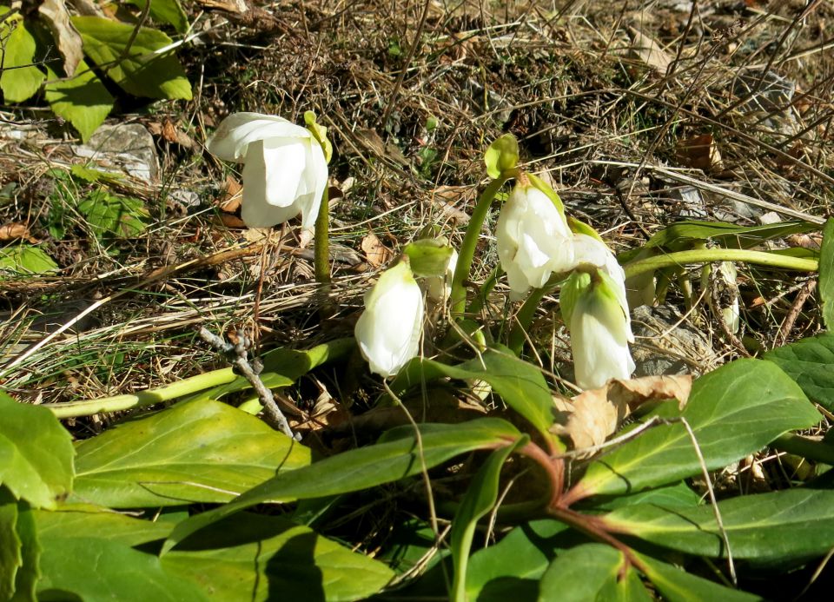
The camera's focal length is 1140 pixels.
Measured point to point, the thick green stem near (x=143, y=395) and the dried brown leaf near (x=615, y=406) are 8 inches apart.
From the lens, the dried brown leaf near (x=615, y=406) is about 19 inches away.
The distance from the camera to the thick green stem near (x=143, y=395) is 20 inches.
The Euclidean distance from the stone near (x=122, y=150) to the green leaf near (x=363, y=467) measures 17 inches.
In terms of distance to the camera, between the gray rock near (x=669, y=344) and the stone near (x=122, y=150) the larger belongs to the stone.
The distance between the lens and pixel (x=175, y=367) is 22 inches.
The estimated depth of the green leaf near (x=363, y=467) from the camera is 16 inches.
Judging by eye, pixel (x=158, y=476) is 18 inches from the camera.
